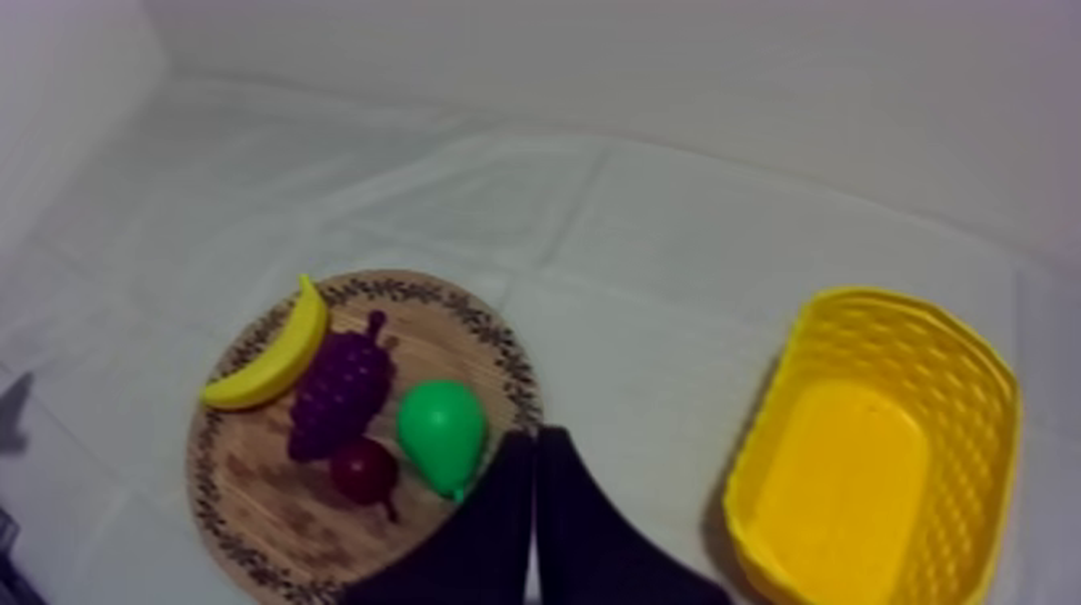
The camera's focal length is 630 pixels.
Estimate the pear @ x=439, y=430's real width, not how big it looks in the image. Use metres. around 0.061 metres
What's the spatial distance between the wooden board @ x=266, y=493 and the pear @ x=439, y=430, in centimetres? around 17.1 centimetres
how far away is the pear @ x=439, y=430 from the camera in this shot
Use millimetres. around 413 millimetres
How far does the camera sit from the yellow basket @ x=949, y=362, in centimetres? around 40.0 centimetres
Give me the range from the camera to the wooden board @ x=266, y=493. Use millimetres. around 446 millimetres
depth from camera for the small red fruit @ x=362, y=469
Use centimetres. around 41.3 centimetres
